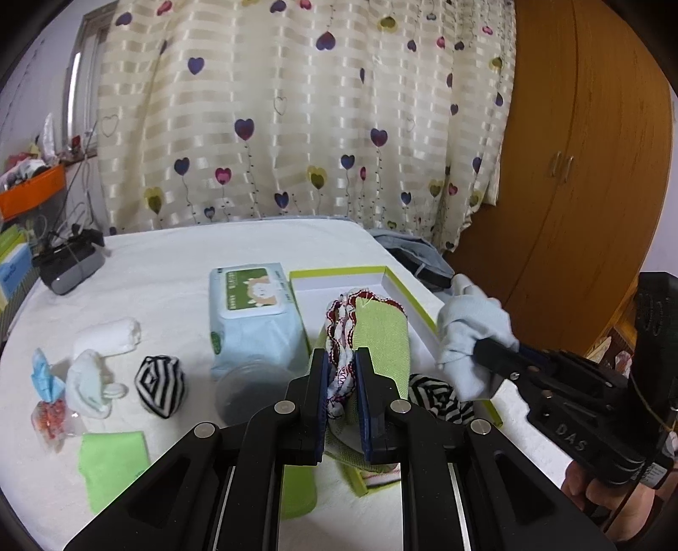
In terms of distance to the camera, between the green sock at 381,335 and the white table at 169,271 the larger belongs to the white table.
The striped sock ball at 160,386 has a depth from the camera of 18.7 centimeters.
The point at 279,139 is at a depth of 58.3 centimeters.
The photo places the point at 195,151 at a depth of 52.1 centimeters.
Seen from the camera, the point at 210,171 lies at a depth of 57.9 centimeters.
The real-world distance between the striped sock ball at 160,386 and the point at 210,171 is approximately 58.2 centimeters.
A string stretched from the green sock at 381,335 to the white table at 169,271 would measure 36.8 centimeters.
